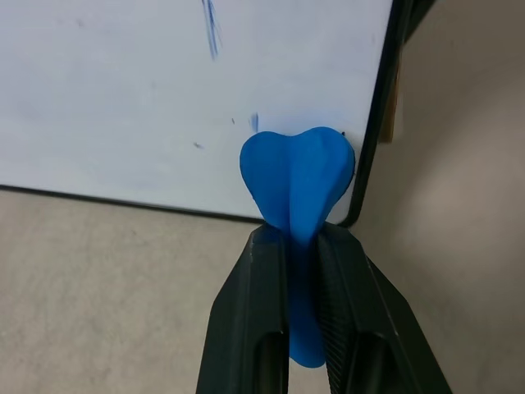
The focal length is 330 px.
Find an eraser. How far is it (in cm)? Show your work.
Pixel: (297, 171)
Endpoints: (297, 135), (297, 362)
Apparent size = 362 - 135 = 227 px
Actual size ~ 6.4 cm
Distance = focal length * actual size / apparent size = 330 * 6.4 / 227 = 9.3 cm
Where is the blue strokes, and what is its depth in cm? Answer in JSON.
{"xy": [211, 29], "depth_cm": 9.2}
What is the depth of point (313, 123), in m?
0.106
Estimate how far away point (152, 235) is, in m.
0.151
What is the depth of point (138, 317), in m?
0.139
